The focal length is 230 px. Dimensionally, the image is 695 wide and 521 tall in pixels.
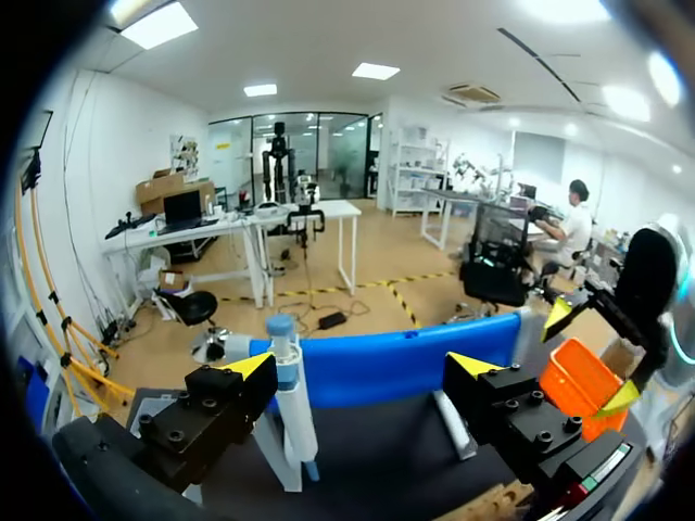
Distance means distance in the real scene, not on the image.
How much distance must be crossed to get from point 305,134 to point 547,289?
5388 mm

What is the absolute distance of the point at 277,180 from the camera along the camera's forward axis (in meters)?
2.567

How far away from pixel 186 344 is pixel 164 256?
54.84 inches

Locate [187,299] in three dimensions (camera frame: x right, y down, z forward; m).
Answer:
(-1.136, 0.190, 1.221)

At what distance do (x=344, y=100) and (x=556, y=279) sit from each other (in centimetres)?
553.2

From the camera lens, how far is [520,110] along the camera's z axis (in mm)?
2534

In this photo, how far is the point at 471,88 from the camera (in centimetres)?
246.8

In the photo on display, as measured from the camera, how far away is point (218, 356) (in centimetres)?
128.7

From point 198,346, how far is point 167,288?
0.590m

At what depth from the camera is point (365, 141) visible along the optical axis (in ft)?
16.636

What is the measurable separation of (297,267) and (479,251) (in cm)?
180.7

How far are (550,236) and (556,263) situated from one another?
0.288 m

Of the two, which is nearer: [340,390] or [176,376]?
[340,390]

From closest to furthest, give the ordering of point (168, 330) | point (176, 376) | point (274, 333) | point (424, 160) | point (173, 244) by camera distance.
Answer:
point (274, 333) < point (176, 376) < point (168, 330) < point (173, 244) < point (424, 160)

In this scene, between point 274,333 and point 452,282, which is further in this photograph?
point 452,282

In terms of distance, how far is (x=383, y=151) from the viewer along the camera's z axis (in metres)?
4.339

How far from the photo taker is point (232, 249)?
2781mm

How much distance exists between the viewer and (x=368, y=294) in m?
2.052

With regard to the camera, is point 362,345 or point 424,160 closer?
point 362,345

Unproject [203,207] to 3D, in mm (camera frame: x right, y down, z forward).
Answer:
(-1272, -517, 1541)

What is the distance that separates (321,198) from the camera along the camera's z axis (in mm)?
5396

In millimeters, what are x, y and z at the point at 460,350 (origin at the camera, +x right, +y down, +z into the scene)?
(95, 74, 190)

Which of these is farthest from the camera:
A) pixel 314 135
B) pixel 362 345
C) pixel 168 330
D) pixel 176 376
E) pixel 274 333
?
pixel 314 135
